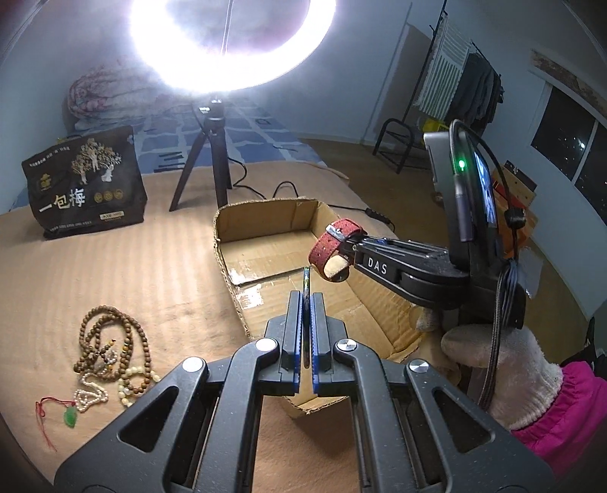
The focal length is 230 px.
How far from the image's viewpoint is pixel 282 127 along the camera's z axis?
87.2cm

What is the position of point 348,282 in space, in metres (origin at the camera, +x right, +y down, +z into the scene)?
(0.063, 0.062, 0.328)

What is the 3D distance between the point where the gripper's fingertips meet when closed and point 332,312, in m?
0.169

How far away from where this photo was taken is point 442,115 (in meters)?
1.625

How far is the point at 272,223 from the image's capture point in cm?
35.3

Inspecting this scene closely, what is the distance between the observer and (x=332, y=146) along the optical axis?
1821 mm

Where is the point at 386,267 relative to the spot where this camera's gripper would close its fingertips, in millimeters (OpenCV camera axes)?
(49, -18, 3)

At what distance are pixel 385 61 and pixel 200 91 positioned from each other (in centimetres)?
199.6

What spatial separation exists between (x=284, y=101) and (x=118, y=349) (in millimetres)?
1756

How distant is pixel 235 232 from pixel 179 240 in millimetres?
90

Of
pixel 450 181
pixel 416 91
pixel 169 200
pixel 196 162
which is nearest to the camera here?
pixel 450 181

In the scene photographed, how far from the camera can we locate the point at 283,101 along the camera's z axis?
1.509 meters

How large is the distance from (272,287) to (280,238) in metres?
0.094

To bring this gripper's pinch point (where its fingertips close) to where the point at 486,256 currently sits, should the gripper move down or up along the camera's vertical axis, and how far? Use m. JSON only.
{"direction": "up", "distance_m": 0.026}

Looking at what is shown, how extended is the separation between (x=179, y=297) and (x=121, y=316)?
0.081m

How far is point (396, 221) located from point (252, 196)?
92.7 centimetres

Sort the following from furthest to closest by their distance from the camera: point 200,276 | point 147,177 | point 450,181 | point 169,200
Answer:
point 147,177 → point 169,200 → point 200,276 → point 450,181

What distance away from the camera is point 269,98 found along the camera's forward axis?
4.769 ft

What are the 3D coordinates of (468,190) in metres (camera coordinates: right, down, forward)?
(0.085, -0.025, 0.097)

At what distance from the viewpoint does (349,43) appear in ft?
4.255

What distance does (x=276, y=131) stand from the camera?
32.42 inches

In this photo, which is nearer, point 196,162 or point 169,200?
point 169,200

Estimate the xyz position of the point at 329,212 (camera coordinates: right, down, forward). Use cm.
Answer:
(3.8, -4.1, 35.1)

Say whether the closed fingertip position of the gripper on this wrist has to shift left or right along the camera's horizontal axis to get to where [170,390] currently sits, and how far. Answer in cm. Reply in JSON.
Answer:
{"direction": "left", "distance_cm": 3.9}

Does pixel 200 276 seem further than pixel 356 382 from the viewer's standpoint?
Yes

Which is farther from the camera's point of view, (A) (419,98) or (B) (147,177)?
(A) (419,98)

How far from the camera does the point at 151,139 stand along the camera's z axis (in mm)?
581
